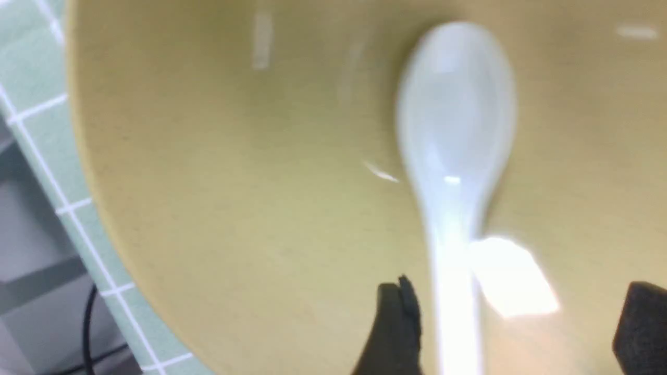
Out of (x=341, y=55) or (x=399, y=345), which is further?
(x=341, y=55)

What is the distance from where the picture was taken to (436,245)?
192mm

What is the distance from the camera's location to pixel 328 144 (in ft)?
0.618

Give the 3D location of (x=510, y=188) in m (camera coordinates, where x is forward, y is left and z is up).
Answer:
(0.193, -0.068, 0.003)

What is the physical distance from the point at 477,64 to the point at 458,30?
15 millimetres

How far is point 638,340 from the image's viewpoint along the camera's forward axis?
0.102 m

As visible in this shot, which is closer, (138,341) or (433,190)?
(433,190)

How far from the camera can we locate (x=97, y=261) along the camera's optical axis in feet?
0.788

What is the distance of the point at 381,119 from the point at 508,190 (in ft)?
0.195

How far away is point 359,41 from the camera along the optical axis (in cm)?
18.5

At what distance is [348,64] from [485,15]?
0.183ft

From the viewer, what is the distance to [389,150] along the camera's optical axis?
0.196m

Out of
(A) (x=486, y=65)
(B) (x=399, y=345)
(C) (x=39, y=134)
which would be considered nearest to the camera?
(B) (x=399, y=345)

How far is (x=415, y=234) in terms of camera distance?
0.194m

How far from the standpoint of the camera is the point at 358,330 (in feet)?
0.591

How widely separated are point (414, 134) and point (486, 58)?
4.0 centimetres

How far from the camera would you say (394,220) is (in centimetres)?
19.3

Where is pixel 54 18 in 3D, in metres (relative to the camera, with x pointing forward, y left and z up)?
(0.208, 0.127, 0.078)

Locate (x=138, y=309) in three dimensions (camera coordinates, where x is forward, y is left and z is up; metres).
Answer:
(0.247, 0.106, -0.059)

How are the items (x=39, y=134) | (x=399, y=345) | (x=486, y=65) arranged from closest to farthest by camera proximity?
(x=399, y=345)
(x=486, y=65)
(x=39, y=134)

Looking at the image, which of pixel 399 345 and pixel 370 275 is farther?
pixel 370 275

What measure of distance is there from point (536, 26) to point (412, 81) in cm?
5.0
